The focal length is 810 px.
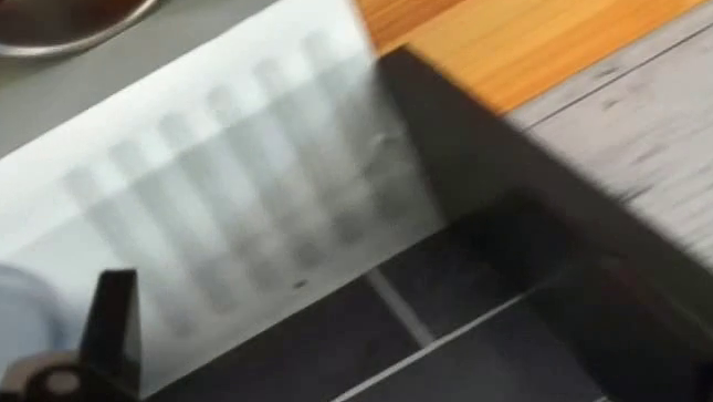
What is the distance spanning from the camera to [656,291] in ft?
0.47

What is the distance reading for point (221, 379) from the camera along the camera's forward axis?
305 mm

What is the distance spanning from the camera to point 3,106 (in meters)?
0.28

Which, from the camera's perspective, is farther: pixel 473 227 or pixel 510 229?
pixel 473 227

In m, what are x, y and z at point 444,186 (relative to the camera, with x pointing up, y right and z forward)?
(0.005, 0.030, 0.296)

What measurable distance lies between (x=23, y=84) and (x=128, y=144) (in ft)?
0.18

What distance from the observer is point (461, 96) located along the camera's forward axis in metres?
0.26

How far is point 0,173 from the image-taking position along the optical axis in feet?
0.83

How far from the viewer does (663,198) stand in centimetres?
27.2

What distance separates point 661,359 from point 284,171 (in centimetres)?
17.4

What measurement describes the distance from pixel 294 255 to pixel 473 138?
90 mm

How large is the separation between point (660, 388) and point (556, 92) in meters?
0.19

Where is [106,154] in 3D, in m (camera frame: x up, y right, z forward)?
(0.016, -0.083, 0.261)

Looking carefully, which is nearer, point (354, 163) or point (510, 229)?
point (510, 229)

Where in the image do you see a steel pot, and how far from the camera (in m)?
(8, 18), 0.277 m

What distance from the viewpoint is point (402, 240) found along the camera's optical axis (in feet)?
1.05

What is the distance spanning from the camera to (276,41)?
0.27 m

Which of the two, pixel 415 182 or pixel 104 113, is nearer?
pixel 104 113
